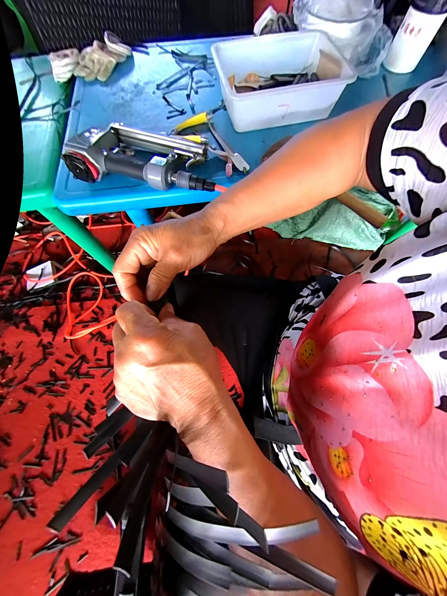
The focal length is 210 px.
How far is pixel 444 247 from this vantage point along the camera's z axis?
143 mm

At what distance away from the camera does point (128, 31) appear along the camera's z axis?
998 mm

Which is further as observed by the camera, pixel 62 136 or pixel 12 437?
pixel 12 437

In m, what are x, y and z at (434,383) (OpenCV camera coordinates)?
(0.139, 0.056, 0.136)

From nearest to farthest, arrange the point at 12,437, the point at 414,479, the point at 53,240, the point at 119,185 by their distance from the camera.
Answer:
the point at 414,479
the point at 119,185
the point at 12,437
the point at 53,240

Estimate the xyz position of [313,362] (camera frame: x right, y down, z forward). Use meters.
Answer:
(0.101, 0.072, 0.232)

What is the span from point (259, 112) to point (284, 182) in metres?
0.367

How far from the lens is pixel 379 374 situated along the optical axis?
0.158 metres

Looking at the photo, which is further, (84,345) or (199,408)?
(84,345)

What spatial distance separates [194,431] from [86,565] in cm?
84.2

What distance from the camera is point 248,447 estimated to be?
15.4 centimetres

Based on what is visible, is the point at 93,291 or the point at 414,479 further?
the point at 93,291

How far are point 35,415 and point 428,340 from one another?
1082mm

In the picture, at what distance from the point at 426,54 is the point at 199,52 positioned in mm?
612

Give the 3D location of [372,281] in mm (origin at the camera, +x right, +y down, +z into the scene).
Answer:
(134, -15, 185)

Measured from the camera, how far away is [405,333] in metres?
0.157

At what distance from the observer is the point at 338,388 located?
7.46 inches

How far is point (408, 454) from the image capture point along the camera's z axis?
0.438ft

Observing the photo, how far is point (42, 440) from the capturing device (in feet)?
2.330

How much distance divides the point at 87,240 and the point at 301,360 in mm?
772

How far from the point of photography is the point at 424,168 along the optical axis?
0.165 meters

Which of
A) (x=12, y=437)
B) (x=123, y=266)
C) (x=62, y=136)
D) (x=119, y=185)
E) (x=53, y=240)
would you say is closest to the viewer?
(x=123, y=266)

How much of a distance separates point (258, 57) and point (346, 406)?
2.465 feet
